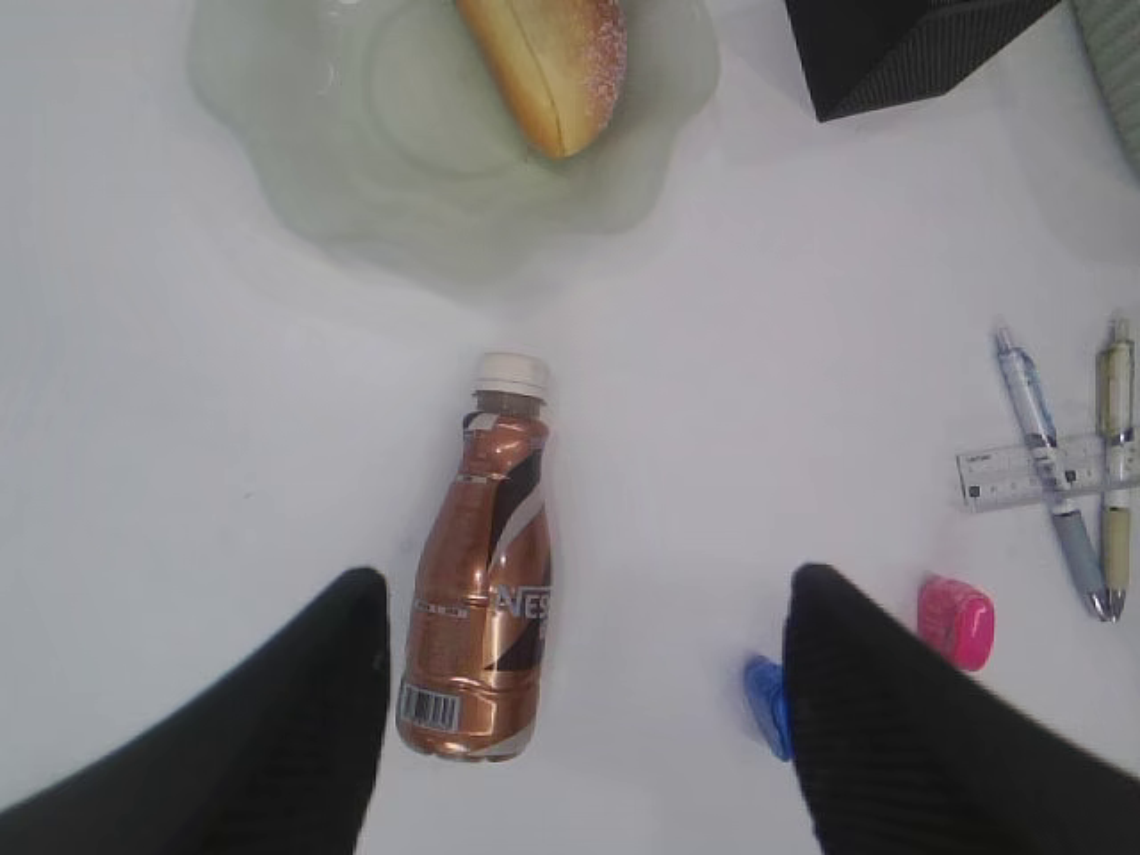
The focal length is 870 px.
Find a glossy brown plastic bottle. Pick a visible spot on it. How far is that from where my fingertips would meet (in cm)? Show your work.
Where the fingertips would meet: at (587, 629), depth ≈ 12.0 cm
Glossy brown plastic bottle: at (485, 590), depth ≈ 34.8 cm
Ahead = object depth − fingertip depth = 34.8 − 12.0 = 22.8 cm
Right of the fingertips ≈ -3.6 cm
Down from the fingertips ≈ 4.4 cm
Straight-line distance = √(ahead² + right² + down²) = √(22.8² + (-3.6)² + 4.4²) = 23.5 cm
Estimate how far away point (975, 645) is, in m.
0.39
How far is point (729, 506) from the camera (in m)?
0.42
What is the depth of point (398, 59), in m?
0.42
